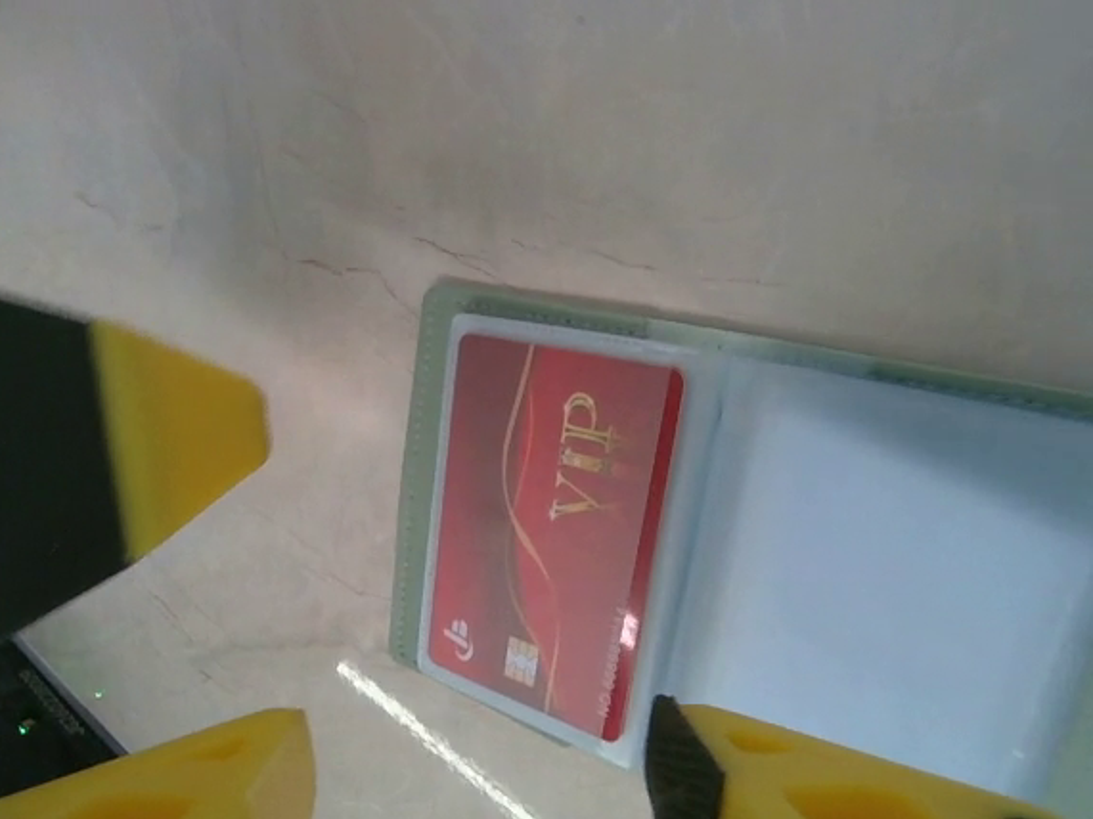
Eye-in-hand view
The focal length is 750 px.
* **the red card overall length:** 8.5 cm
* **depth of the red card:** 16.6 cm
